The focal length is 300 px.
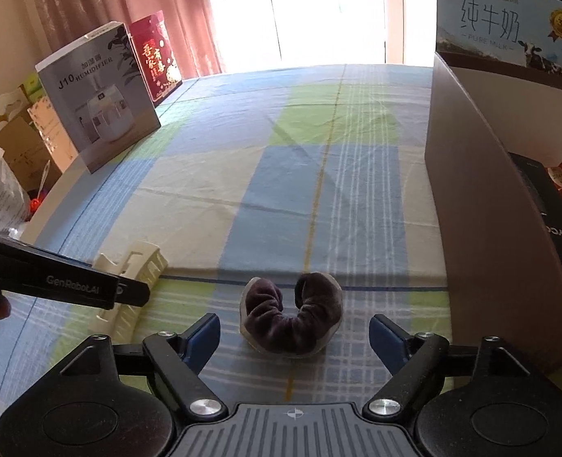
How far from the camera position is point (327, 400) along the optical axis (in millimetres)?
161

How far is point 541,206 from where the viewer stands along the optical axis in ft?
0.494

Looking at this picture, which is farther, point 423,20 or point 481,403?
point 423,20

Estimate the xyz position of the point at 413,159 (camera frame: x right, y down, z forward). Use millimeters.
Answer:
(137, -74, 291)

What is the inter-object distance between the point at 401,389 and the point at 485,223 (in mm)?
108

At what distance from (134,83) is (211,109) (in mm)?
129

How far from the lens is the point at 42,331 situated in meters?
0.223

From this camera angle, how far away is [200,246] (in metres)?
0.258

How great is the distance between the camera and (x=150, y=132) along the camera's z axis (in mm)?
428

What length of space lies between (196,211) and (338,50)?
4.854 feet

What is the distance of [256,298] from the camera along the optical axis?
0.159m

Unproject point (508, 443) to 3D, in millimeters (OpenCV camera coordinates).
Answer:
(42, 39, 34)

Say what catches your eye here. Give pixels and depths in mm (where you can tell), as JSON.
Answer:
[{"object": "dark purple velvet scrunchie", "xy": [292, 319]}, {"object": "brown open cardboard box", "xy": [487, 225], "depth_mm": 125}]

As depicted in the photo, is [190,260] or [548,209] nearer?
[548,209]

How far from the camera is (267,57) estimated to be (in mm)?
1438

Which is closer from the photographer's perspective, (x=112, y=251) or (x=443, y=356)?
(x=443, y=356)

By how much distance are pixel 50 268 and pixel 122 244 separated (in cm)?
18.1

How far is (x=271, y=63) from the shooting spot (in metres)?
1.459
